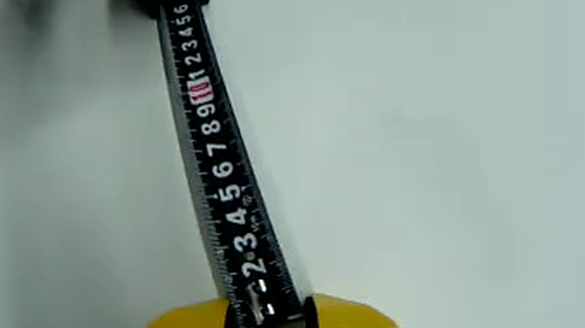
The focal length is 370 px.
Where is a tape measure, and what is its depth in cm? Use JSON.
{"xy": [235, 225], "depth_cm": 12.8}
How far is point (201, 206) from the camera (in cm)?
14.3
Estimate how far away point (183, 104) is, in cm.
15.9
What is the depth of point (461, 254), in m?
0.13
